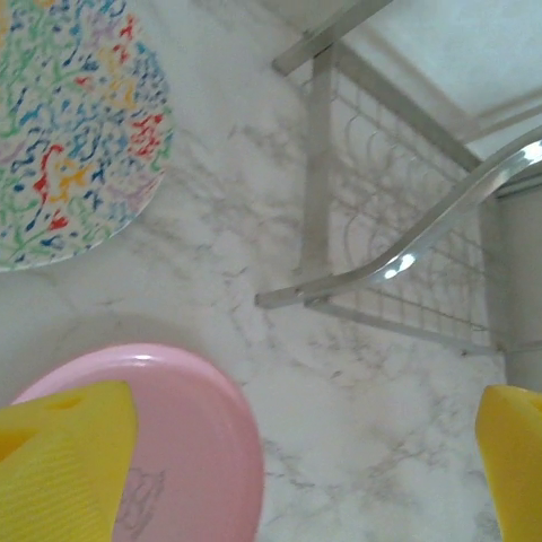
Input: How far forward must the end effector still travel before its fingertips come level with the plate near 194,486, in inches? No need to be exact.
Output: approximately 5 in
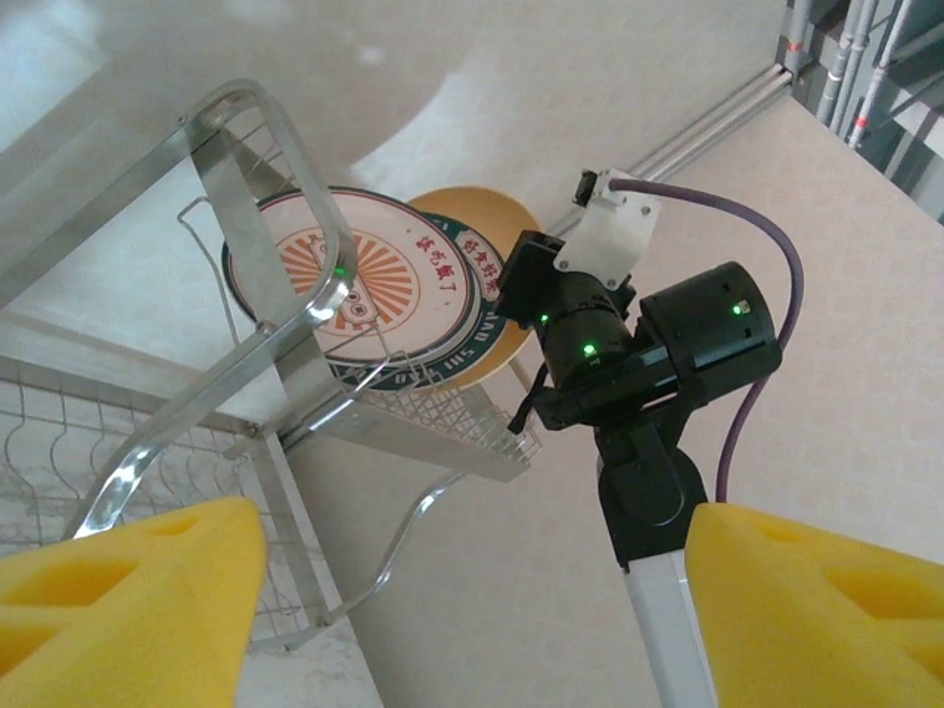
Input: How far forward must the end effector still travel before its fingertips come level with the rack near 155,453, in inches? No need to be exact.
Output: approximately 7 in
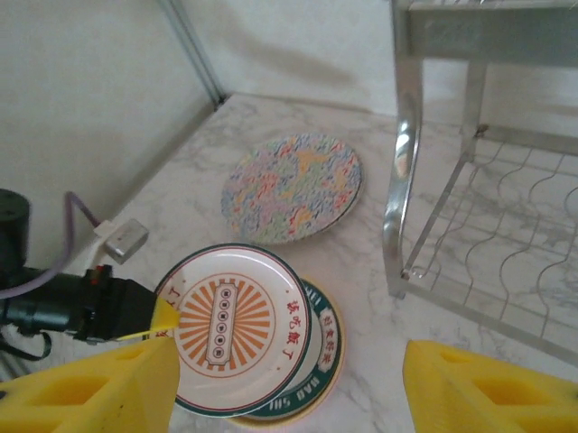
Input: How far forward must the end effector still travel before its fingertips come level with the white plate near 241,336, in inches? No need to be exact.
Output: approximately 9 in
